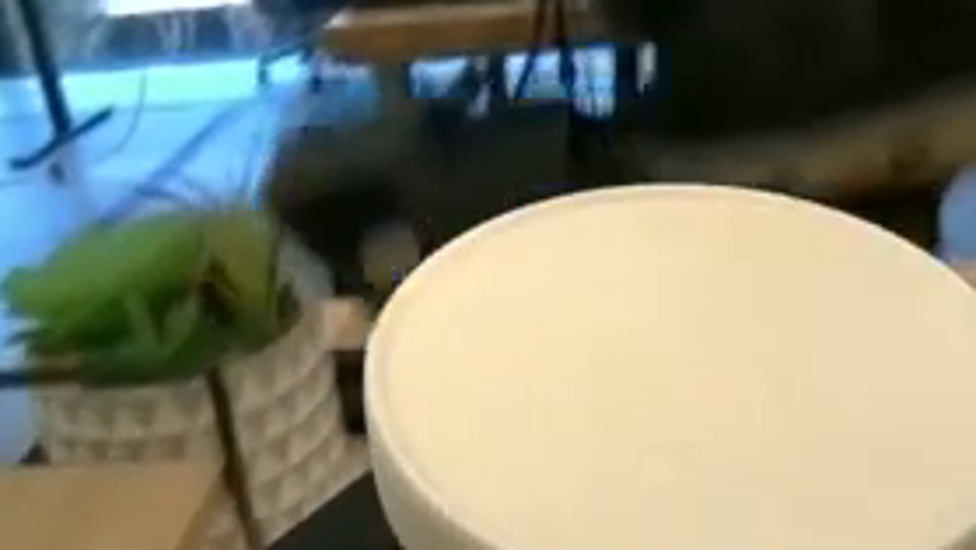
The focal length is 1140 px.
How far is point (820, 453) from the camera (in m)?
0.068
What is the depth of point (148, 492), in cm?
34.3
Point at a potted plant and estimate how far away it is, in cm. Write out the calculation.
Location: (162, 303)
Opposite edges: (41, 430), (326, 357)
Span in pixels = sqrt((326 - 41)^2 + (430 - 357)^2) = 294 px
Physical span: about 12.0 cm
Distance = focal length * physical span / span in pixels = 1140 * 12.0 / 294 = 46.5 cm
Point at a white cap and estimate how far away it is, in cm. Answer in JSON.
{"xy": [708, 397], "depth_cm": 7.2}
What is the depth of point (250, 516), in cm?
36.6
